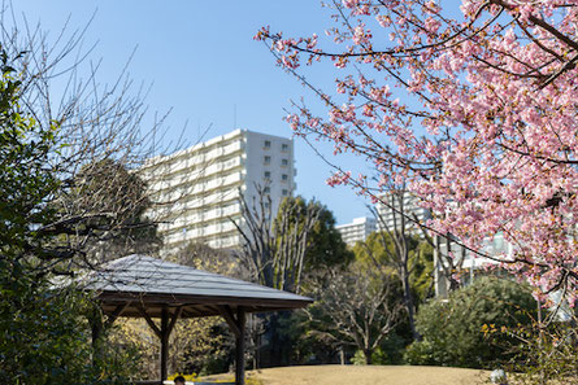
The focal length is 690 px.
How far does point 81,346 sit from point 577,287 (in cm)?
532

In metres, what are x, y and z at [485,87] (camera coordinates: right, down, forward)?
(1.81, -0.97, 6.25)

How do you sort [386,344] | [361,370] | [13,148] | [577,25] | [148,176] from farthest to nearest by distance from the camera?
[386,344], [361,370], [148,176], [577,25], [13,148]

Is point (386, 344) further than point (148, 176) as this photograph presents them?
Yes

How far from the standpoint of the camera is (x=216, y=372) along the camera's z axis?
2469 cm

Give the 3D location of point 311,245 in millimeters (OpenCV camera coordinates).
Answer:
(1120, 2680, 34629)

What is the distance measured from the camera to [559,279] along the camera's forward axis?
6.76 metres

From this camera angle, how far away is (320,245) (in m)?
36.1

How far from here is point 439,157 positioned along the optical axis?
7235mm

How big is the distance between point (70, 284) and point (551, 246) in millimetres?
4490

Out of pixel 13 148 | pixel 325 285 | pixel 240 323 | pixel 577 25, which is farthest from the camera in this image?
pixel 325 285

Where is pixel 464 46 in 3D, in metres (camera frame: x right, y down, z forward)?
(1.57, -1.31, 6.05)

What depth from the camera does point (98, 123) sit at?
269 inches

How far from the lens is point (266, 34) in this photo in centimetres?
603

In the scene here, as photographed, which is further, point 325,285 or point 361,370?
point 325,285

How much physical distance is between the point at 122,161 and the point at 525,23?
4105 mm

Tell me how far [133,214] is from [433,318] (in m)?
17.1

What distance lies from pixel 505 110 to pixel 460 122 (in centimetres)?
45

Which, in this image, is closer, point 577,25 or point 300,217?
point 577,25

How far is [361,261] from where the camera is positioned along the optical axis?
36.3m

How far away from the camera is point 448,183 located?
6832 millimetres

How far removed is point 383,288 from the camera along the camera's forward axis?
28.0m

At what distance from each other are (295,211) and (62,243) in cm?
2945
